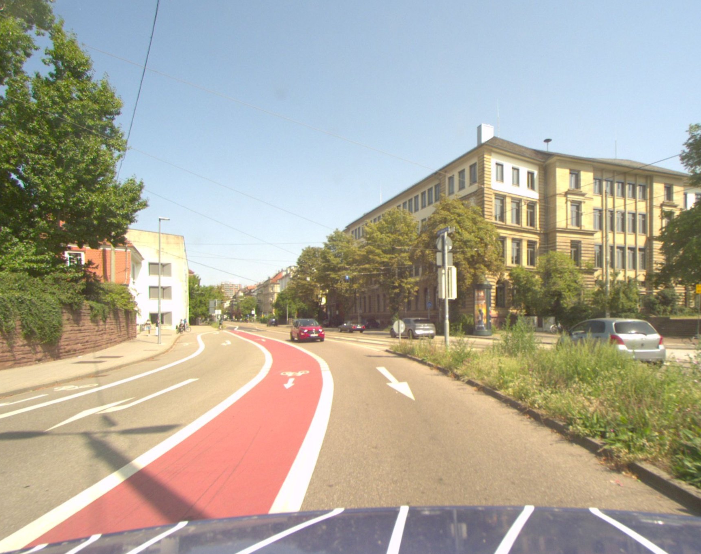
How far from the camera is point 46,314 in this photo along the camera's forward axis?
1555cm

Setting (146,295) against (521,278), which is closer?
(521,278)

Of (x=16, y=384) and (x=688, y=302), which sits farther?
(x=688, y=302)

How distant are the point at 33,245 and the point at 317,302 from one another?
54.1 m

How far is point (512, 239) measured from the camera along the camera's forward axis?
38.9m

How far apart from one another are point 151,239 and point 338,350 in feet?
153

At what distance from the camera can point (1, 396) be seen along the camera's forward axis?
10.1 metres

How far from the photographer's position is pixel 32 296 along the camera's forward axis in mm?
15395

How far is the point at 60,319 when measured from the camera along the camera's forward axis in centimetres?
1614

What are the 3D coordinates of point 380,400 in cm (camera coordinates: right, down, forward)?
(67, 255, 738)

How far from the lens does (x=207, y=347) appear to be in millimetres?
25251

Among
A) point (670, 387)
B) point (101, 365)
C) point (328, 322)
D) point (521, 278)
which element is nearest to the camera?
point (670, 387)

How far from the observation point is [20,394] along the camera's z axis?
10.3m

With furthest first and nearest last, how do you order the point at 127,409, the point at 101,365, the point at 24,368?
the point at 101,365 → the point at 24,368 → the point at 127,409

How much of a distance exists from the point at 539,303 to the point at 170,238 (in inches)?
1992

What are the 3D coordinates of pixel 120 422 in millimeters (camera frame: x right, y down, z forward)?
(-4024, 2635, 7043)

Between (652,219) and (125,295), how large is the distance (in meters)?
55.7

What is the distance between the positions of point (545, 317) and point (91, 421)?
113 ft

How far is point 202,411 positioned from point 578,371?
22.8 feet

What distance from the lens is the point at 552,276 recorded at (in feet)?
110

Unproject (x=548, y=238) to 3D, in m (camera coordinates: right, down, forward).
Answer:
(23.16, -4.59, 40.53)

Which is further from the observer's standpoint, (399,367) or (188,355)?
(188,355)

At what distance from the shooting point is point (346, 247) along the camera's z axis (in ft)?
195
